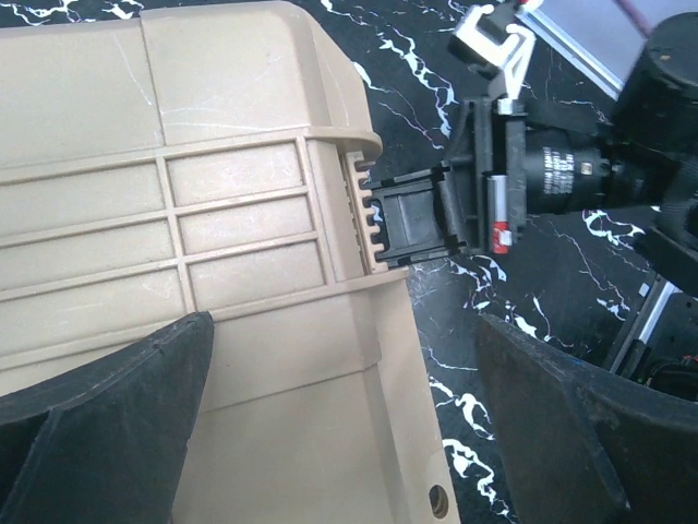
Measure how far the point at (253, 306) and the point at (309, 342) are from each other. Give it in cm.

2cm

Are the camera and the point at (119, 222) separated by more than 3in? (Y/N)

Y

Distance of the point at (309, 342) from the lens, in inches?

6in

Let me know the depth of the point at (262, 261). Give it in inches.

6in

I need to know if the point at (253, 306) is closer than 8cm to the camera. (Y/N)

N

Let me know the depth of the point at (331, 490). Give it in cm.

16cm

